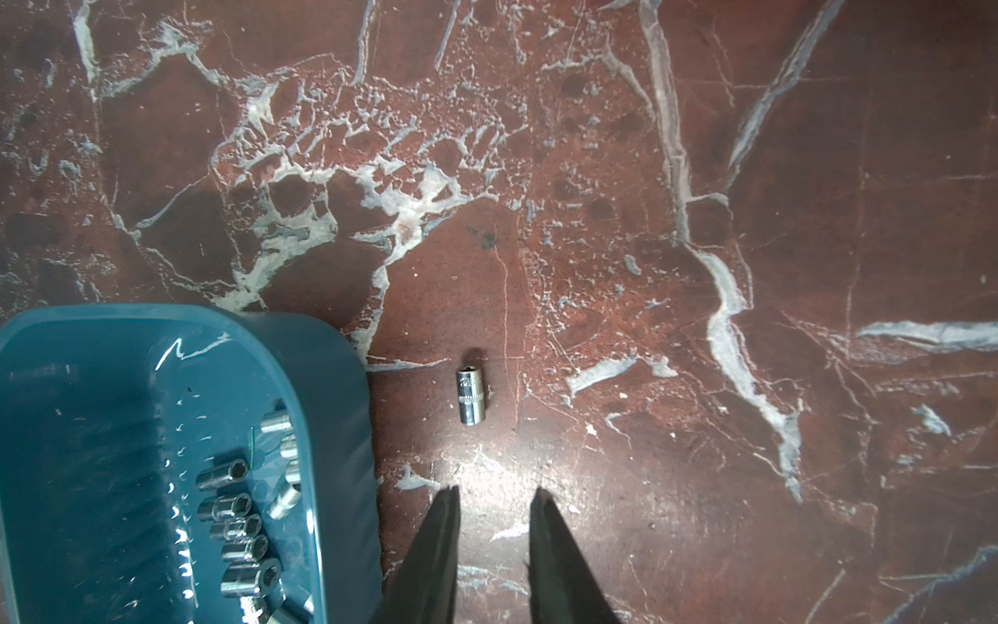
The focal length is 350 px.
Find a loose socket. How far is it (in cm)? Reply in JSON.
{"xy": [471, 395], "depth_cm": 16.9}
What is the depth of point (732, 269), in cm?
15.4
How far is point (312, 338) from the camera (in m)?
0.16
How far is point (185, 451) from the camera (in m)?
0.21
